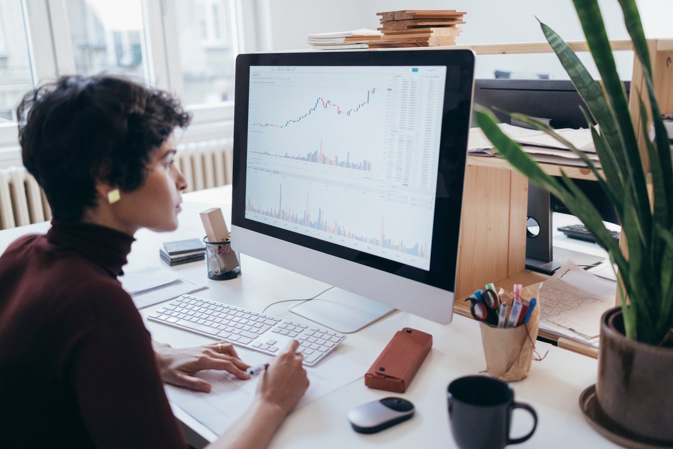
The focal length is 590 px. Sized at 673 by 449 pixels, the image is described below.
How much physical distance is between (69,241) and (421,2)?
11.0 feet

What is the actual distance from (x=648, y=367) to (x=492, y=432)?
197mm

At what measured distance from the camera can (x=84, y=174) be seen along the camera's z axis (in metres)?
0.76

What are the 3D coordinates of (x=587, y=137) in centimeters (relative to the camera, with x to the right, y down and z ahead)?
(44, -15, 103)

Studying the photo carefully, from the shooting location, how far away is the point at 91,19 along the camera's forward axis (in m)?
2.94

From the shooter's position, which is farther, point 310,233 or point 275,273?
point 275,273

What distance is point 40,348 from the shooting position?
69cm

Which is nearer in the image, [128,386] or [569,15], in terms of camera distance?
[128,386]

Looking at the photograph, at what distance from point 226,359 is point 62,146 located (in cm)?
40

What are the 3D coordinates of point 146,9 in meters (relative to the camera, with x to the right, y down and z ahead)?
(-0.99, -1.12, 3.08)

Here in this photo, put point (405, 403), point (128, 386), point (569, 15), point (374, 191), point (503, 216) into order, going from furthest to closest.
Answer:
point (569, 15), point (503, 216), point (374, 191), point (405, 403), point (128, 386)

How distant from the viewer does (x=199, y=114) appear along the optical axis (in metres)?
3.38

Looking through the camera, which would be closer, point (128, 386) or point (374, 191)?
point (128, 386)

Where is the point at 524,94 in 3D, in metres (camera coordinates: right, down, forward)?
(0.46, -0.32, 1.46)

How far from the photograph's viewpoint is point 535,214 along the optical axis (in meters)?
1.41

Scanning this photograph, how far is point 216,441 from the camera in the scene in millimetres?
750

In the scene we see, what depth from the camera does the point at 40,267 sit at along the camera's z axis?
75 centimetres

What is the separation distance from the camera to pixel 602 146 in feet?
2.47

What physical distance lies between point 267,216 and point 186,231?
0.55 metres

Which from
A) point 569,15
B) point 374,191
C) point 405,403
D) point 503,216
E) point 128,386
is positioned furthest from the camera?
point 569,15

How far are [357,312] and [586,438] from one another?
0.48m

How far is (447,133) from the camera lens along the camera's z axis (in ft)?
2.82

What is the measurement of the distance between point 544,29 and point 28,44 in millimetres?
2655
